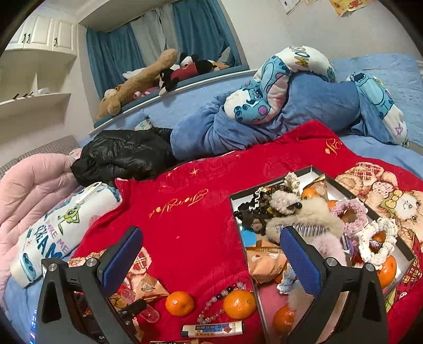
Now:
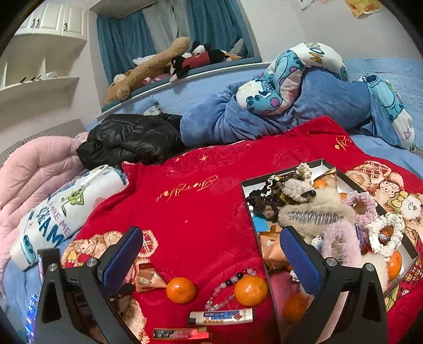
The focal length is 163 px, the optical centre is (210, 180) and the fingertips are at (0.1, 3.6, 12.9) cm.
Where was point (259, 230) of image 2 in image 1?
[246, 245]
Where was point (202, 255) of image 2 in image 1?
[194, 270]
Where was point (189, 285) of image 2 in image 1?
[187, 297]
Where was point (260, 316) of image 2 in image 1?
[249, 328]
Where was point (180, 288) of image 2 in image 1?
[179, 300]
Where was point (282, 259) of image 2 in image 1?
[268, 273]
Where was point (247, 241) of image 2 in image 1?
[237, 254]
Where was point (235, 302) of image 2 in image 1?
[225, 316]
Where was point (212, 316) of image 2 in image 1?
[204, 328]
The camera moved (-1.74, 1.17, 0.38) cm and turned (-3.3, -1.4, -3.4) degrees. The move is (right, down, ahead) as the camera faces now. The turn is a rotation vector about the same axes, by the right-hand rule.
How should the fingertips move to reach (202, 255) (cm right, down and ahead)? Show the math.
In image 1: (194, 270)
Lens distortion: too large to triangulate
Estimated depth ≈ 24.8 cm
Right of the camera ≈ -1.5 cm
Down from the camera ≈ 12.4 cm
Offset = (right, down, depth) - fingertips = (-1.5, 12.4, 24.8) - (0.1, 3.6, 12.9) = (-1.6, 8.8, 11.9) cm
Between the fingers? no
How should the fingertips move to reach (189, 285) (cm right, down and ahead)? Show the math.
In image 1: (187, 297)
Lens distortion: too large to triangulate
Estimated depth ≈ 18.1 cm
Right of the camera ≈ -2.9 cm
Down from the camera ≈ 13.8 cm
Offset = (right, down, depth) - fingertips = (-2.9, 13.8, 18.1) - (0.1, 3.6, 12.9) = (-3.0, 10.2, 5.2) cm
Between the fingers? no
